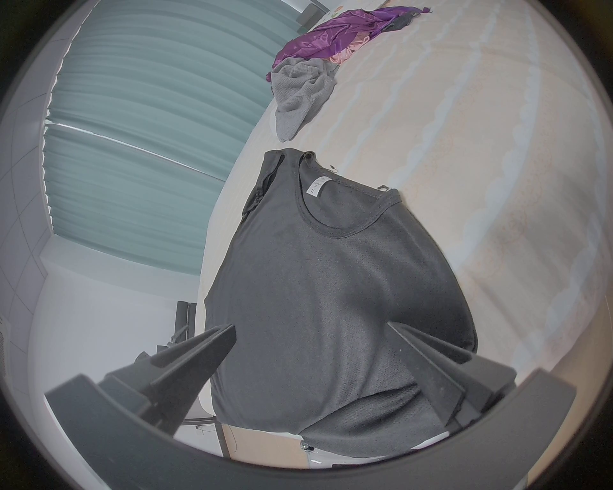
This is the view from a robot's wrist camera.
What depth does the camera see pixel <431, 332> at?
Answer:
Roughly 3.1 inches from the viewpoint.
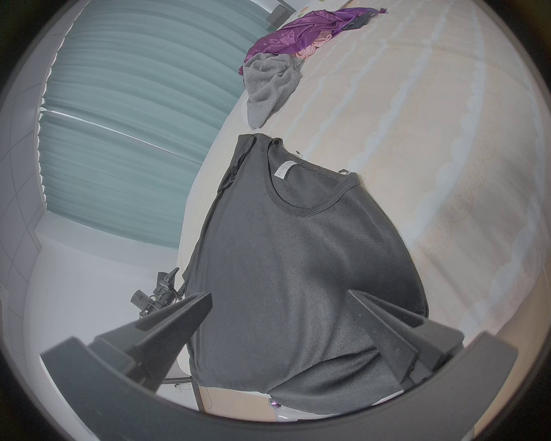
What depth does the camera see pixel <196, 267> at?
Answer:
Roughly 16.8 inches from the viewpoint.
